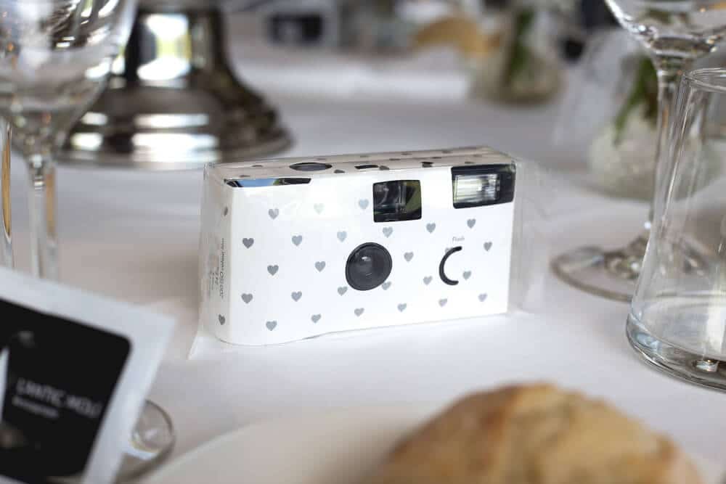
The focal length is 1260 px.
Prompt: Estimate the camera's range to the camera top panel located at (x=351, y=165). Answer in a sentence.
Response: Seen from the camera, the camera top panel located at (x=351, y=165) lies at a depth of 18.7in.

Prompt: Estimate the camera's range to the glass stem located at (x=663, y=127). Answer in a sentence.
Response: Seen from the camera, the glass stem located at (x=663, y=127) lies at a depth of 21.6in.

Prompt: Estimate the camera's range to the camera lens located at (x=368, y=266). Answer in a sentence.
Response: Seen from the camera, the camera lens located at (x=368, y=266) lies at a depth of 18.7in.

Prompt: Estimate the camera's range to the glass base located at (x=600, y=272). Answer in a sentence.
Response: Seen from the camera, the glass base located at (x=600, y=272) lies at a depth of 22.3in.

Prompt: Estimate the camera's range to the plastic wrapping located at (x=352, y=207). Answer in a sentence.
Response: Seen from the camera, the plastic wrapping located at (x=352, y=207) lies at a depth of 18.4in.

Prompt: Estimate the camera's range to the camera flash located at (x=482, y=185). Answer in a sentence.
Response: Seen from the camera, the camera flash located at (x=482, y=185) lies at a depth of 19.1in.

